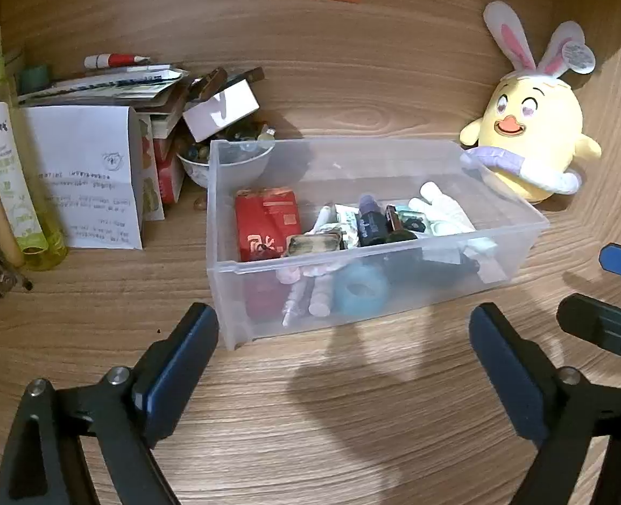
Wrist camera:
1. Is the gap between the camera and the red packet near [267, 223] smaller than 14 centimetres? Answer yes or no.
No
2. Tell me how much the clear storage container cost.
Can't tell its price from a photo.
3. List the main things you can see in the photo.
Plastic bin of small items, plush toy, papers, bowl, bottle, gripper jaws
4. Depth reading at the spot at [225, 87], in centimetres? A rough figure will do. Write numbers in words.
Twenty-nine centimetres
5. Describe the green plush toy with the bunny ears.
The plush toy is yellow, not green.
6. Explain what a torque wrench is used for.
It tightens bolts or nuts to a specific, controlled torque.
